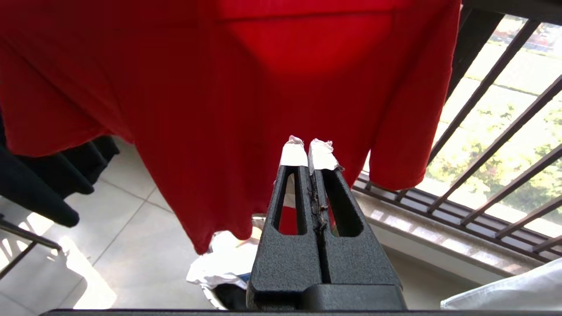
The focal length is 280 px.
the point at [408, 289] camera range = 114.6 centimetres
